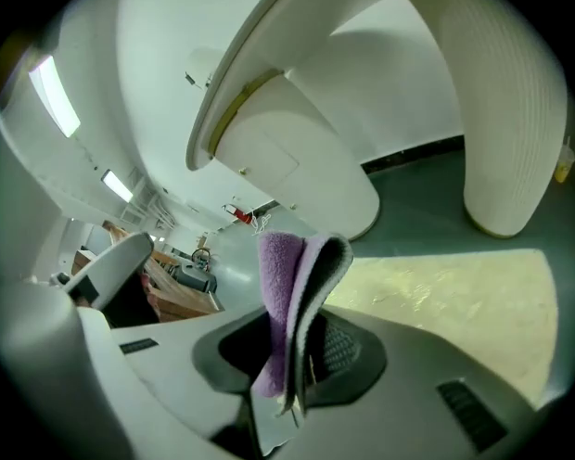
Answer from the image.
Relative to the camera, the spot at [393, 243] sits at a depth of 513 millimetres.
Checking the spot at [181, 278] against the spot at [289, 301], the one with less depth is the spot at [289, 301].
Of the spot at [247, 246] and the spot at [237, 164], the shallower in depth is the spot at [237, 164].
Seen from the camera, the spot at [261, 159] lies at a depth of 380 millimetres.
The scene depth at the spot at [231, 136] is 326 millimetres.
